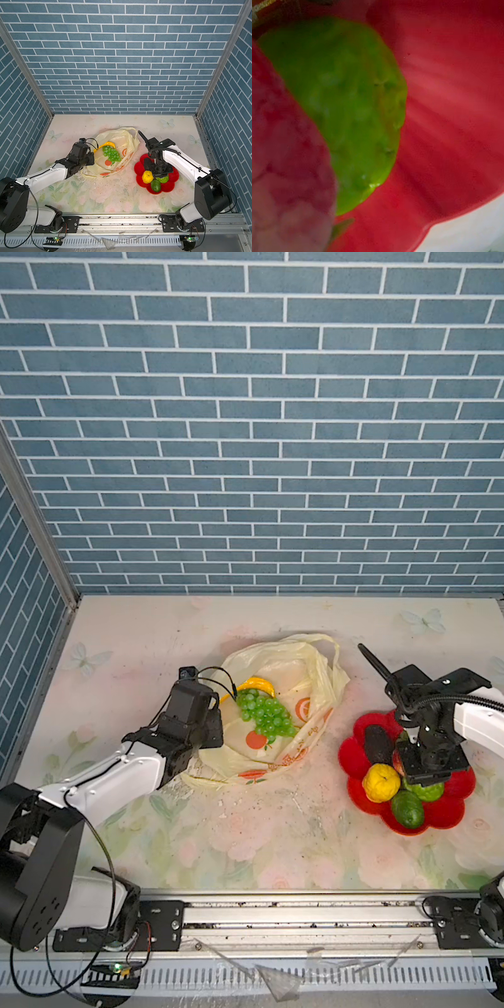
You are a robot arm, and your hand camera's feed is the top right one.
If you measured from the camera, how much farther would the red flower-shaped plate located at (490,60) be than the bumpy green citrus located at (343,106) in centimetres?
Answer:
4.4 cm
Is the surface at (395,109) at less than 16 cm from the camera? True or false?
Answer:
true
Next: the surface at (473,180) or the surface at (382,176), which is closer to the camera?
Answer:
the surface at (382,176)
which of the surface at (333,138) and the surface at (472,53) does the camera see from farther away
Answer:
the surface at (472,53)
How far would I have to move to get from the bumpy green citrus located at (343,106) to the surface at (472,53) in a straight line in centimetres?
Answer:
6.9 cm
